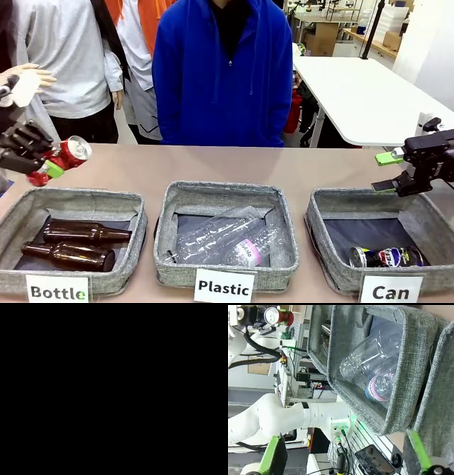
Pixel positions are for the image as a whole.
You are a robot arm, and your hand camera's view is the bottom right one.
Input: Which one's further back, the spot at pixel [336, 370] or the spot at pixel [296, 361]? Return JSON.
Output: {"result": "spot at pixel [296, 361]"}
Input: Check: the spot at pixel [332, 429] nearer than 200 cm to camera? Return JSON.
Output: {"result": true}
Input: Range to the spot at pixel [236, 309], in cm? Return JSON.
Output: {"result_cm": 62.4}
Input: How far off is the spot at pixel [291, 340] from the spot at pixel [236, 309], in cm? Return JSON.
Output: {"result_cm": 165.7}
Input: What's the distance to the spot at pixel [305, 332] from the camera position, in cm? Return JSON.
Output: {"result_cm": 219.5}
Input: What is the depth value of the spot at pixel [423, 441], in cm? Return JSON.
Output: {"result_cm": 29.4}
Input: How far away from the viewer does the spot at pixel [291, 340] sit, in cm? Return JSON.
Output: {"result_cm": 225.1}
